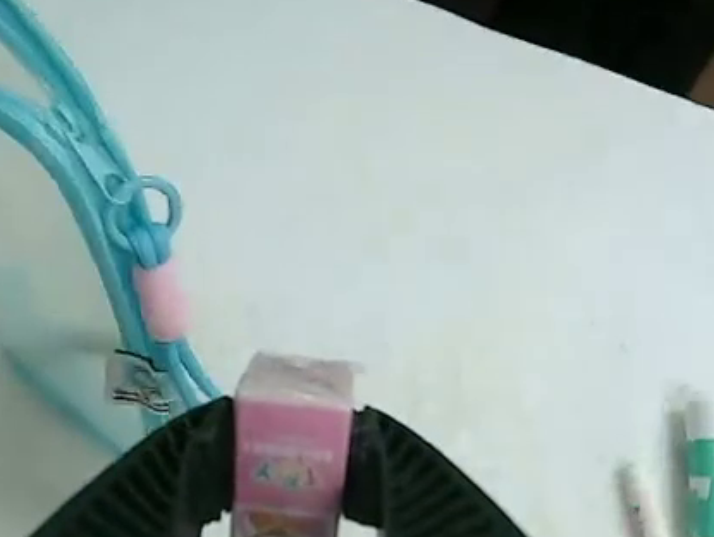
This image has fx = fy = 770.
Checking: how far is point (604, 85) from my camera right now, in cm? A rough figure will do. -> ~51cm.
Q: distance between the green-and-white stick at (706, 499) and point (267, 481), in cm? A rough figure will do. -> ~30cm.
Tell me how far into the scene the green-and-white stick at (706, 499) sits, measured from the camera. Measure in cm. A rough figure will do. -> ~36cm.
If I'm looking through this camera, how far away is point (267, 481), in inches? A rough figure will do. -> ~5in.
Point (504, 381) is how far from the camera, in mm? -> ~399mm.
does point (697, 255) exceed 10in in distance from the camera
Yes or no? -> Yes.
